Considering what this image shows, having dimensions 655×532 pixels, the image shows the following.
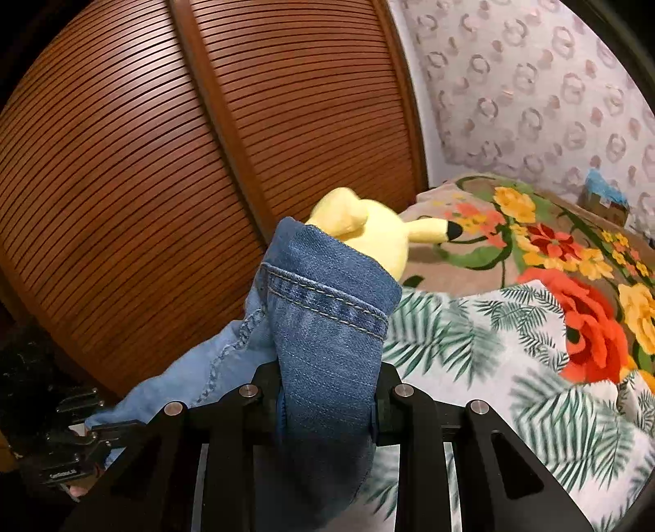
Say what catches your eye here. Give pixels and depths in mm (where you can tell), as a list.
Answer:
- pants (328, 327): 91 mm
- slatted wooden wardrobe (164, 164): 417 mm
- floral blanket (553, 254)
- leaf-print sheet (491, 368)

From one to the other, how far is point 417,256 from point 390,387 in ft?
2.055

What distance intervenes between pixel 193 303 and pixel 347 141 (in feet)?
1.984

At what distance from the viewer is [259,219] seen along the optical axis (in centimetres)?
59.5

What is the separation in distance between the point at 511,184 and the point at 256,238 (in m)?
1.037

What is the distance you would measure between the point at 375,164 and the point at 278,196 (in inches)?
14.48

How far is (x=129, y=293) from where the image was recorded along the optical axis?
1.520ft

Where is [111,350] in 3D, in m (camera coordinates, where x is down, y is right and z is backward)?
(0.176, -0.528, -0.465)

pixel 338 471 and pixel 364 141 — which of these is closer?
pixel 338 471

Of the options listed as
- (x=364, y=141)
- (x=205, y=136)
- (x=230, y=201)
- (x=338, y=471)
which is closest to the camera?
(x=338, y=471)

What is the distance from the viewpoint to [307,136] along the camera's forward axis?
583 millimetres

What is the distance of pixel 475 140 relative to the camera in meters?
1.342

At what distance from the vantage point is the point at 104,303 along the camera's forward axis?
42.6 centimetres

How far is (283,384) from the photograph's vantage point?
0.089 metres

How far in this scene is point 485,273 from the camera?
1.881 feet

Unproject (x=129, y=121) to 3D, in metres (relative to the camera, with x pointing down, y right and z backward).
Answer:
(-0.307, -0.379, -0.323)

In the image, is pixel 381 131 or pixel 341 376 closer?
pixel 341 376

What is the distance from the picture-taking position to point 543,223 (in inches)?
25.61
